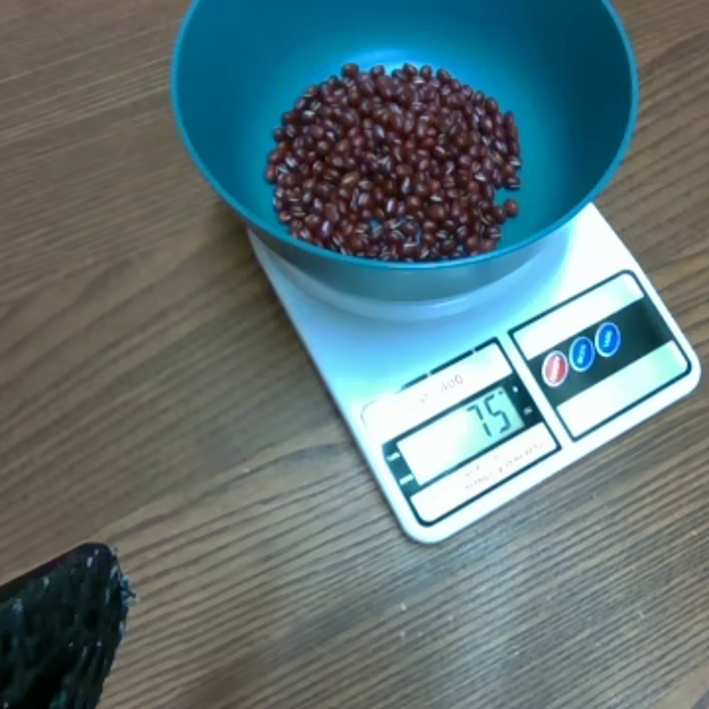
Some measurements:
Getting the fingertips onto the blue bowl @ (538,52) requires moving 44mm to the right, 69mm up and 238mm forward.
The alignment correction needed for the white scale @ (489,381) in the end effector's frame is 22mm to the right and 58mm down.
